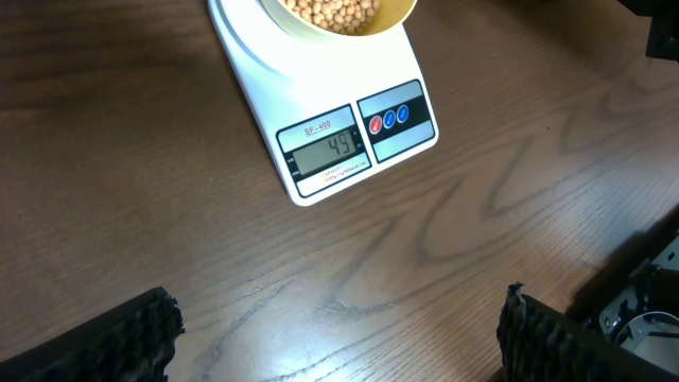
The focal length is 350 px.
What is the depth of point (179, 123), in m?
0.250
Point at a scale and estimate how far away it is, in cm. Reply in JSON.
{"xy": [337, 99], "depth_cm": 27.4}
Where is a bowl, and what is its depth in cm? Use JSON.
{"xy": [319, 35], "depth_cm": 21.4}
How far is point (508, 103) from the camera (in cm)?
37.6
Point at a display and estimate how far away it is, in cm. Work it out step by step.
Pixel: (333, 148)
Edge pixels: (297, 163), (352, 140)
Size in pixels = sqrt((352 - 297)^2 + (163 - 140)^2) = 60 px
Actual size: about 5.0 cm
Distance from the camera = focal length * actual size / size in pixels = 350 * 5.0 / 60 = 29.2 cm
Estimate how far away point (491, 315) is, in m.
0.352
